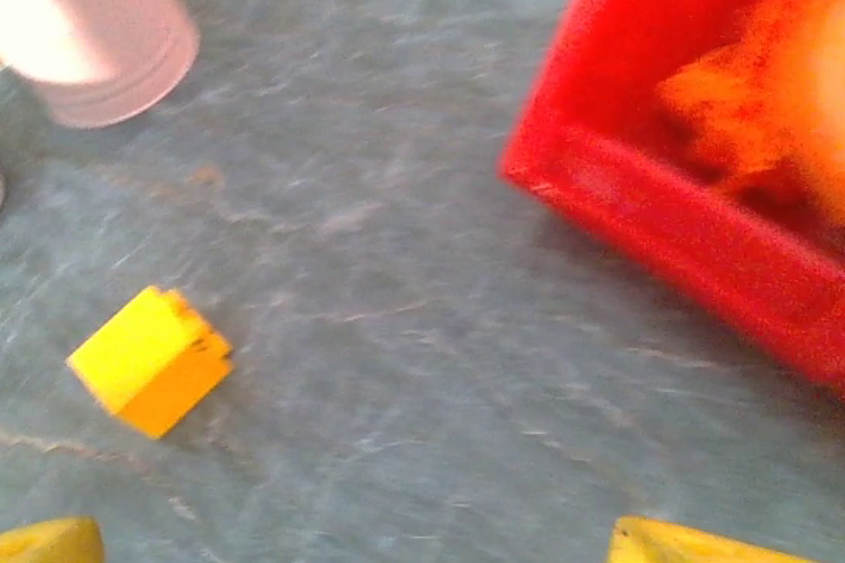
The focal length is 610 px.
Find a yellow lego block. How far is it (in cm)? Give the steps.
Position in the image: (154, 361)
Edges: (106, 406), (199, 317)
Apparent span = sqrt((199 - 106)^2 + (406 - 317)^2) = 129 px
Physical span: about 4.3 cm
Distance = focal length * physical span / apparent span = 610 * 4.3 / 129 = 20.3 cm
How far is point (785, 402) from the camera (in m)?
0.189
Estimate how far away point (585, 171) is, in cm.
19.7
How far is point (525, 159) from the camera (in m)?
0.207
